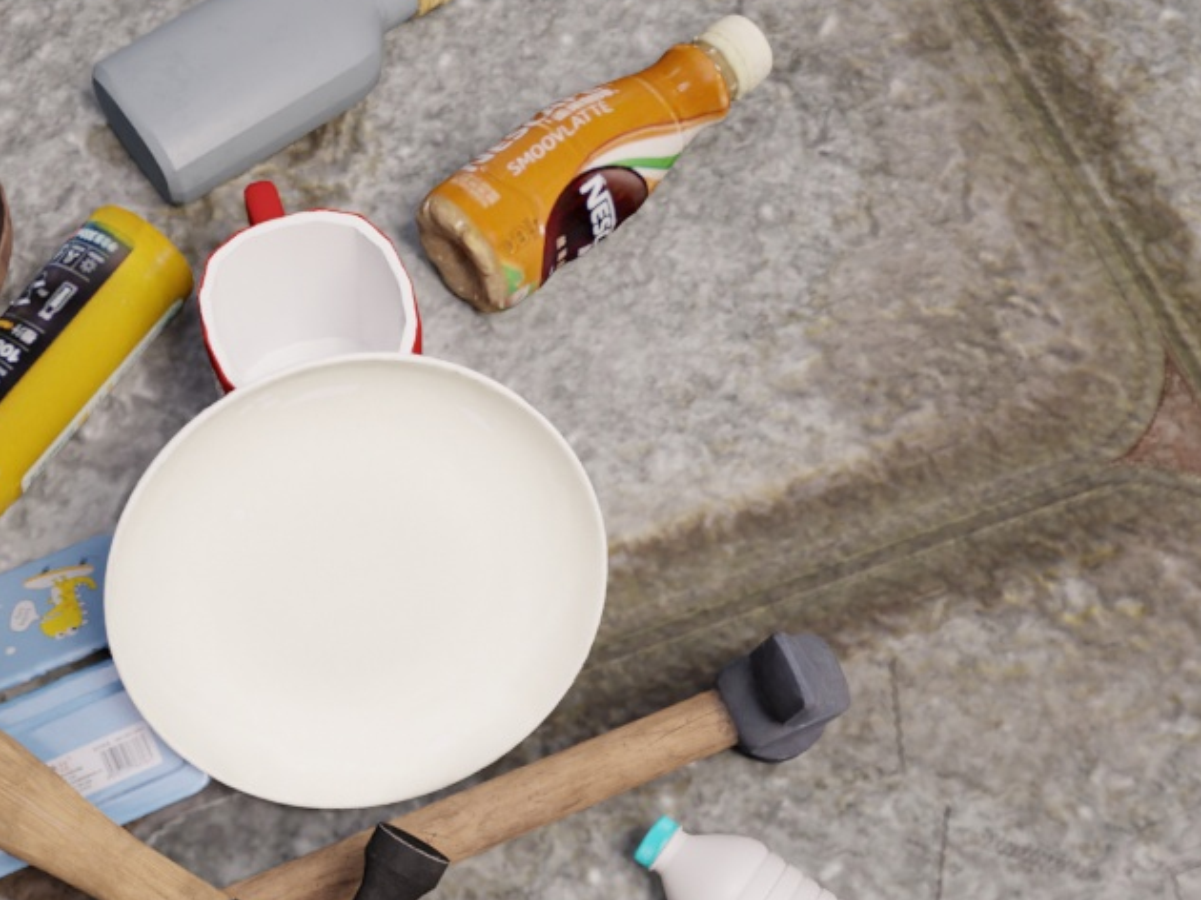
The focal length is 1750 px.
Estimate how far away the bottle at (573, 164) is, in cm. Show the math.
Opposite edges: (438, 272), (766, 37)
Physical span ≈ 17.0 cm
Span in the image = √((766 − 438)² + (272 − 37)²) = 403 px
Distance from the camera = focal length × physical span / span in the image = 1750 × 17.0 / 403 = 73.8 cm
